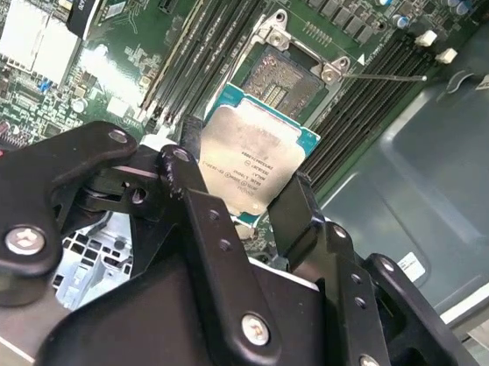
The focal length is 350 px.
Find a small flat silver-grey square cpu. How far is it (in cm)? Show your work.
Position in the image: (262, 151)
Edge pixels: (202, 129), (287, 182)
Apparent size = √((287 − 202)² + (182 − 129)²) = 100 px
Real size ≈ 4.3 cm
Distance from the camera = focal length × real size / apparent size = 350 × 4.3 / 100 = 15.1 cm
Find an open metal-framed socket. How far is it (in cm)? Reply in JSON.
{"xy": [284, 69], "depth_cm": 24.8}
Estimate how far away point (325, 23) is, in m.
0.23
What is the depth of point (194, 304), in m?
0.07
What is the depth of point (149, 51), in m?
0.24
